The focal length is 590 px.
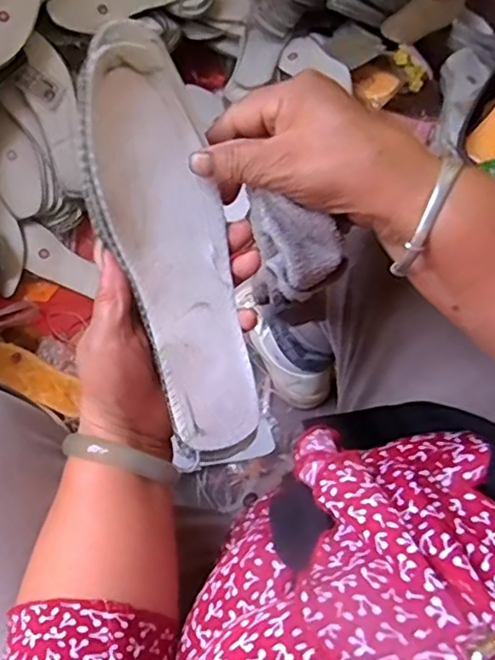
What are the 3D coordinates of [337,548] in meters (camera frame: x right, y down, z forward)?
(0.041, 0.104, 0.281)

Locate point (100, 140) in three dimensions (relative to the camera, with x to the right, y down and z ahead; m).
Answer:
(-0.079, -0.099, 0.309)

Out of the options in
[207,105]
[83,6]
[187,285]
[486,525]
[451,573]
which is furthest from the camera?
[207,105]

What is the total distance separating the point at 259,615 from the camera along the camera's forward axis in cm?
25.5

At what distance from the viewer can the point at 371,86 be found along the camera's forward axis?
2.823 ft

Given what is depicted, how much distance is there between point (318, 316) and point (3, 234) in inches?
22.49

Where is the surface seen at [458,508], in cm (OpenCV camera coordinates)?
(9.4, 8.1, 27.6)

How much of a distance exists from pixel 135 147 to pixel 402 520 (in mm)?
233

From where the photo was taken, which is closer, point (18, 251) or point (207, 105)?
point (18, 251)

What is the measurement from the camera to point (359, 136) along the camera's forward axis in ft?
0.983

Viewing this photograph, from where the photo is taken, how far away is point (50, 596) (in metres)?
0.304

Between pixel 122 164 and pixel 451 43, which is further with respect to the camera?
pixel 451 43

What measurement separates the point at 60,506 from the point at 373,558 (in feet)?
0.594

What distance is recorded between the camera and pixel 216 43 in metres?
0.968

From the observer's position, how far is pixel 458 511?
0.275 meters

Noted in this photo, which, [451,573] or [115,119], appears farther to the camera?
[115,119]

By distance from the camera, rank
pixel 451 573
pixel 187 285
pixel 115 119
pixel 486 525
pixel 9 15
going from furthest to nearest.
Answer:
pixel 9 15
pixel 187 285
pixel 115 119
pixel 486 525
pixel 451 573

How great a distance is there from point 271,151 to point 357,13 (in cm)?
69.8

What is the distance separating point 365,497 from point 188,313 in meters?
0.142

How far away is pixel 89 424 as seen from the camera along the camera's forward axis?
13.60 inches

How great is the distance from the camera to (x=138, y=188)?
327 millimetres

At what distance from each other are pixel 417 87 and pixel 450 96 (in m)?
0.049

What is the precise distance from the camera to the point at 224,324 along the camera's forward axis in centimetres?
35.7
